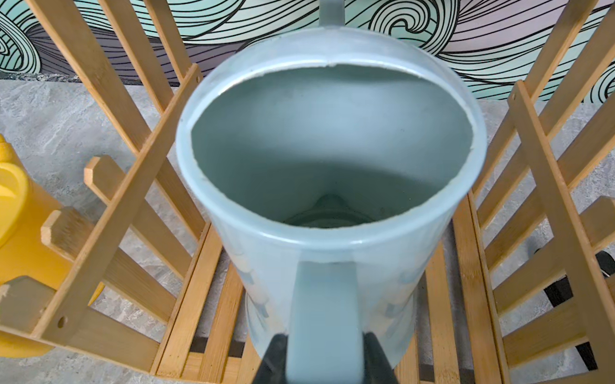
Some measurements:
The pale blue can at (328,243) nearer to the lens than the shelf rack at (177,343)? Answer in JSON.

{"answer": true}

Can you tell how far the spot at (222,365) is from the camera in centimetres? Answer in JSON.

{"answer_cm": 27}

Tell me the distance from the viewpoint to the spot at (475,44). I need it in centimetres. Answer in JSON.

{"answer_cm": 41}

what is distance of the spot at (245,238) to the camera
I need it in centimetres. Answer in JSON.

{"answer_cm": 10}

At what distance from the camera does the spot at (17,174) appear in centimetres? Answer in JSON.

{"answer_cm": 25}

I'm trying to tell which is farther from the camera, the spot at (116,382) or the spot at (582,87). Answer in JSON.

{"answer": "spot at (116,382)"}

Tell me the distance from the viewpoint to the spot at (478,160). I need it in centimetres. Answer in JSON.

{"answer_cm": 11}

